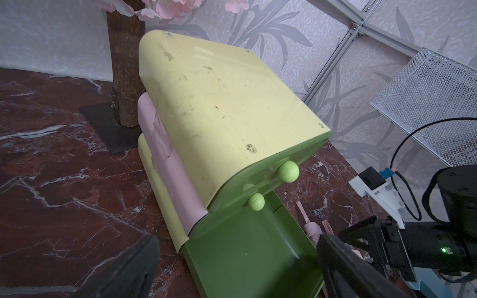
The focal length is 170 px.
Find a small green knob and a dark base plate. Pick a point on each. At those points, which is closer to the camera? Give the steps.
Small green knob: pixel (289, 171), depth ≈ 18.5 cm
Dark base plate: pixel (118, 135), depth ≈ 35.0 cm
Comparison: 18.5 < 35.0
Closer to the camera: small green knob
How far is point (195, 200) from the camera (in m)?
0.173
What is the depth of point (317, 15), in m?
0.599
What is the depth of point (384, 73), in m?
0.628
